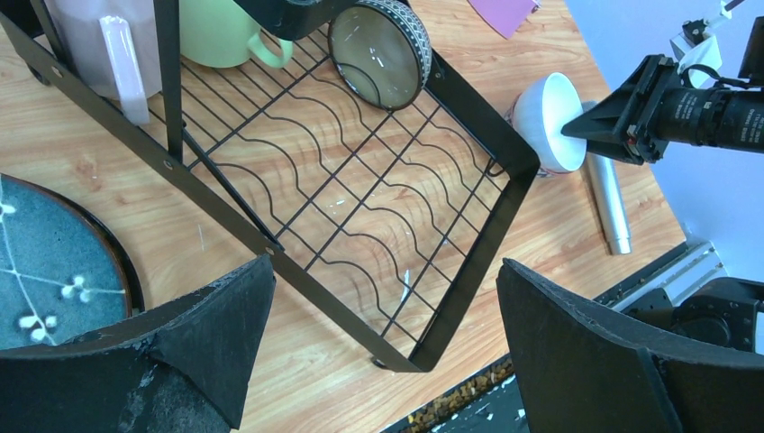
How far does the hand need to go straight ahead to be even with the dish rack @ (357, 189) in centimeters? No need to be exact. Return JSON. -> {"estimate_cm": 20}
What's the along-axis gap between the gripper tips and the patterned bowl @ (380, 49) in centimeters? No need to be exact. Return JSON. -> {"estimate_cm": 30}
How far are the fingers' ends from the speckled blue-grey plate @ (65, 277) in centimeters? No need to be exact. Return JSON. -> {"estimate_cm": 22}
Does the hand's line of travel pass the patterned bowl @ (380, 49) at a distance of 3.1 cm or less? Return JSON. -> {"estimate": false}
